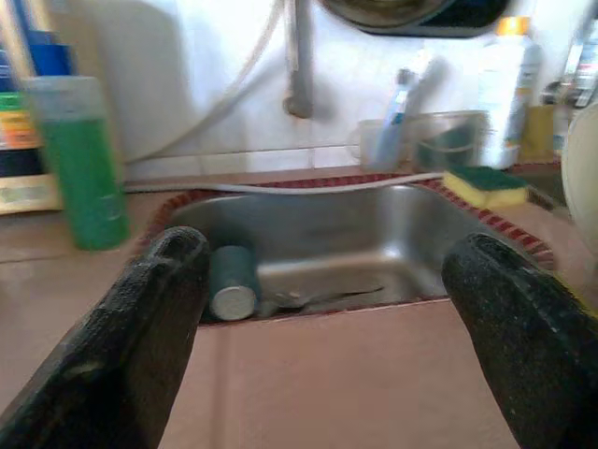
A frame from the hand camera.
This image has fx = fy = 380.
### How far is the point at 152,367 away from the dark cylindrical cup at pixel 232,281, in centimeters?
44.9 centimeters

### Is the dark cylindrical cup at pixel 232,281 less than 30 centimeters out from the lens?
Nope

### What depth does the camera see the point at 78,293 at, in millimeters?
321 millimeters

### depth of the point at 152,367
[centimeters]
6.7 centimeters

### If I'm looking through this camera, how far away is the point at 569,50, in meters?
0.652 meters

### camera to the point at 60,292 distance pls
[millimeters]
324 millimeters

